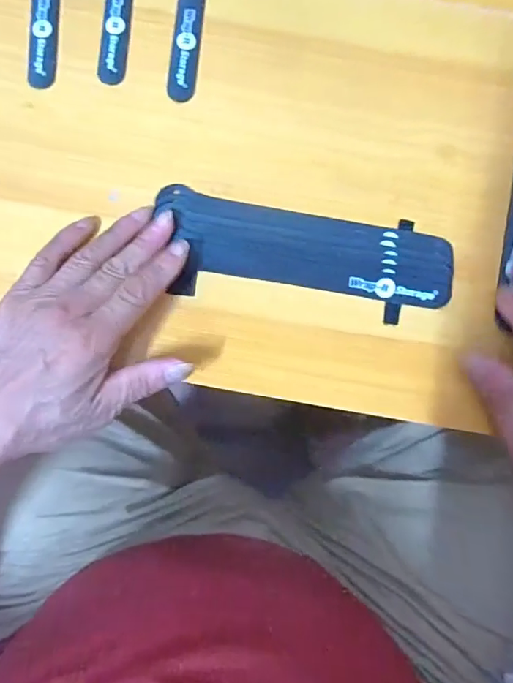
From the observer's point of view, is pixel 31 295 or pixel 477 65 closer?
pixel 31 295

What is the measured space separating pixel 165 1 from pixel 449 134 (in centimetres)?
22.4

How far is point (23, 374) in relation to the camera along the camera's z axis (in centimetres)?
27.3

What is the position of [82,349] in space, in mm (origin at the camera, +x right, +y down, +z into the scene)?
(-97, 4, 270)

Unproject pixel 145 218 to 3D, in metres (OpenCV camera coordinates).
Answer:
(-0.072, -0.081, 0.311)

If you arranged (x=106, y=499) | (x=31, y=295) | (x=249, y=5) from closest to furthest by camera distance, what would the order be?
(x=31, y=295) → (x=249, y=5) → (x=106, y=499)

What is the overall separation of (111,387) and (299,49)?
274 mm

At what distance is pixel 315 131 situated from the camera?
343 millimetres

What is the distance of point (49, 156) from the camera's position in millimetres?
315

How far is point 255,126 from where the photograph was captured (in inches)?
13.17

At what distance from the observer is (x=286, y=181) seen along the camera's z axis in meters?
0.337

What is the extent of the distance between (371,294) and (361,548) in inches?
8.92

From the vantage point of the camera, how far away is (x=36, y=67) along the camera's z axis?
12.13 inches

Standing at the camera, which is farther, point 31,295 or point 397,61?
point 397,61

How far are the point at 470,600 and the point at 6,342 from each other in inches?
14.91

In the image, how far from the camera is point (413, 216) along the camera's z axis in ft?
1.116

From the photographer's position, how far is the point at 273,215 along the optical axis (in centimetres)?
33.3

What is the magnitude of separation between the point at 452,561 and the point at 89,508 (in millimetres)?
278

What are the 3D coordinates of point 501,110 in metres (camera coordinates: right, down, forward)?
(0.173, -0.164, 0.343)

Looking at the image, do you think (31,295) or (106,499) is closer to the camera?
(31,295)

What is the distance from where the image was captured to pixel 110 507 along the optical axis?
39.6 cm

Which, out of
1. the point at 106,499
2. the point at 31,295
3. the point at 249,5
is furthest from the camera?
the point at 106,499

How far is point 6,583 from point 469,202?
0.431 meters
